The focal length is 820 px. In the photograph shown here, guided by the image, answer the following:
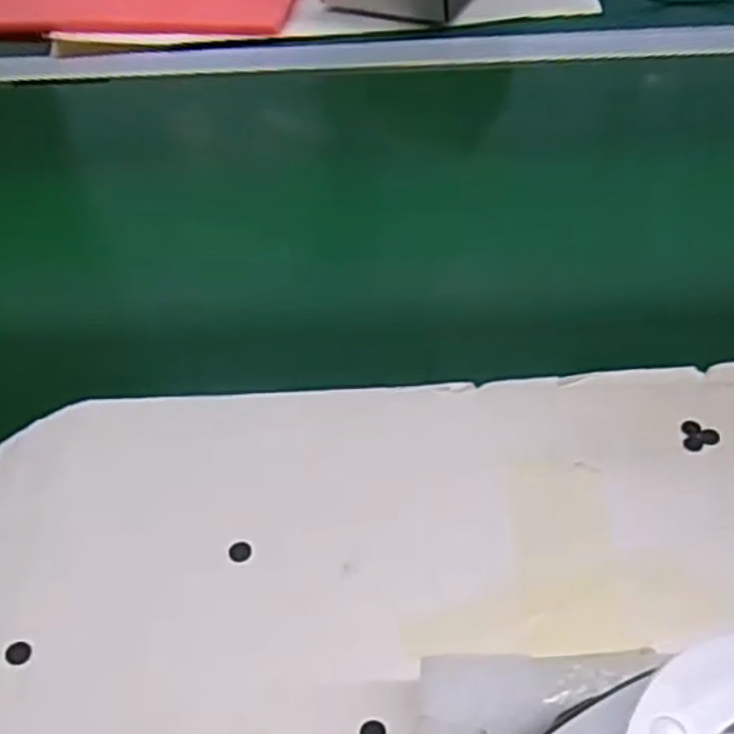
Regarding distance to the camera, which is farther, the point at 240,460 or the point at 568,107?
the point at 568,107

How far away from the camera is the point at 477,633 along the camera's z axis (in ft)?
1.134

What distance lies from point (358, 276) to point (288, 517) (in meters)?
0.943

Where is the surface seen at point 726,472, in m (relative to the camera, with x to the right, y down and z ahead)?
(0.178, 0.053, 0.393)

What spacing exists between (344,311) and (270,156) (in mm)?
252

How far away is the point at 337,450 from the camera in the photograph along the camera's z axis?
1.373 ft

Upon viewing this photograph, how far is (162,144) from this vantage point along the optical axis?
1.235 m

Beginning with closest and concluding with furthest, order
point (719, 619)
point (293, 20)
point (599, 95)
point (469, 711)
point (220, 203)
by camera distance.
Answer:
point (469, 711) → point (719, 619) → point (293, 20) → point (599, 95) → point (220, 203)

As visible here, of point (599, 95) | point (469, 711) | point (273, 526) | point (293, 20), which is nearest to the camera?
point (469, 711)

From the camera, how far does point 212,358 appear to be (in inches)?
53.12

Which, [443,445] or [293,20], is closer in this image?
[443,445]

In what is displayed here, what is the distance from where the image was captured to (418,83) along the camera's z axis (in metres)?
1.177

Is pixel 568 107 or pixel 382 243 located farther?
pixel 382 243

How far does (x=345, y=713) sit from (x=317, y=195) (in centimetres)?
103.2

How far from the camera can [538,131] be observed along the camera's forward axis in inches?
46.13

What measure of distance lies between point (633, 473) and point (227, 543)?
0.654 feet

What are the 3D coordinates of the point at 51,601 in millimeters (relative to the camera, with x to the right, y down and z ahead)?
(-142, 107, 372)

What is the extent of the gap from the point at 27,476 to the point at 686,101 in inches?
41.74

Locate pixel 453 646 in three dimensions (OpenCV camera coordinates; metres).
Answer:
(0.038, 0.122, 0.345)

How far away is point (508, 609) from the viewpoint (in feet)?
1.138

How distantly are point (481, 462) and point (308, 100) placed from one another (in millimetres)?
922

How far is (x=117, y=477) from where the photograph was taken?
417mm

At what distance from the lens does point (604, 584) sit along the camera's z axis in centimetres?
35.3
